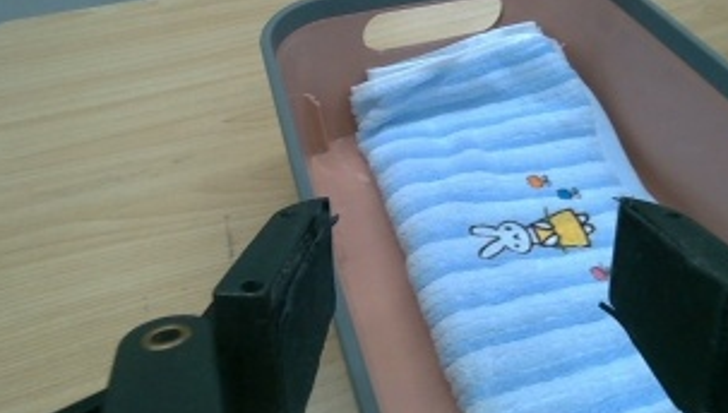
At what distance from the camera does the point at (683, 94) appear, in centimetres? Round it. 24 cm
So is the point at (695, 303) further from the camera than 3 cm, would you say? yes
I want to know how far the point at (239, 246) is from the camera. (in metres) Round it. 0.28 m
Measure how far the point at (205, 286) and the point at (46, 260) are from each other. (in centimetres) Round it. 9 cm
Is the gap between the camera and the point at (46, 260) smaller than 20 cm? no
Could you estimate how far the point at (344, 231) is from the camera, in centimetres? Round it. 27 cm
